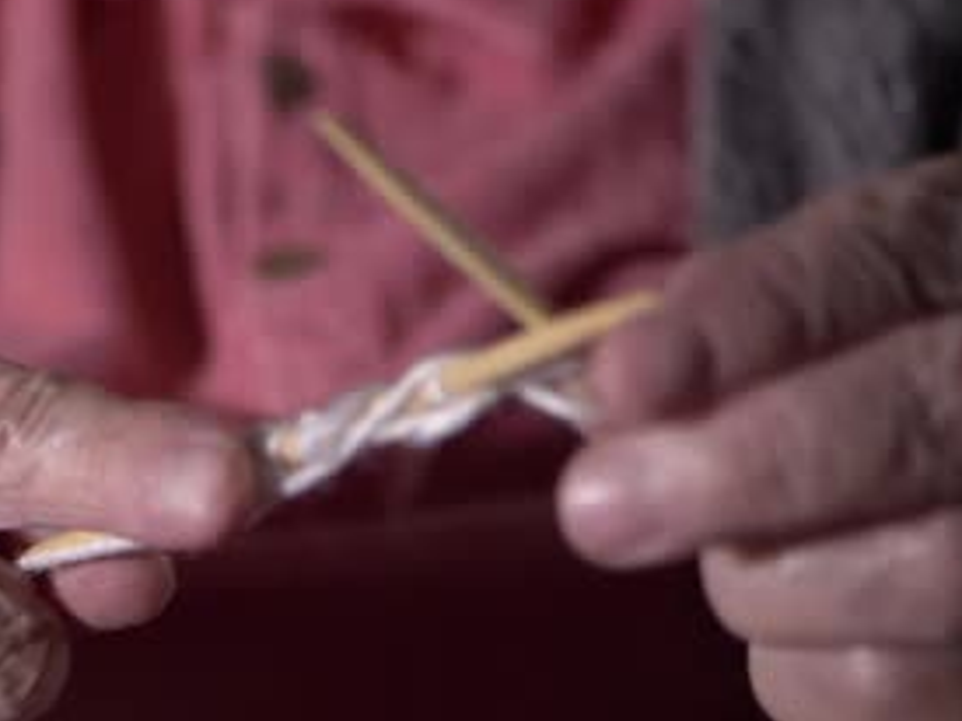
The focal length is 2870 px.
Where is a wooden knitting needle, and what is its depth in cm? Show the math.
Position in the image: (453, 379)
Edges: (19, 561), (648, 295)
Size in the image = √((648 − 19)² + (561 − 295)²) = 683 px
Physical size ≈ 10.5 cm
Depth = focal length × physical size / size in the image = 2870 × 10.5 / 683 = 44.1 cm
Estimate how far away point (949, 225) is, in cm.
44.3
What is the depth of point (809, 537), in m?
0.445
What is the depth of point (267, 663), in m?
0.669
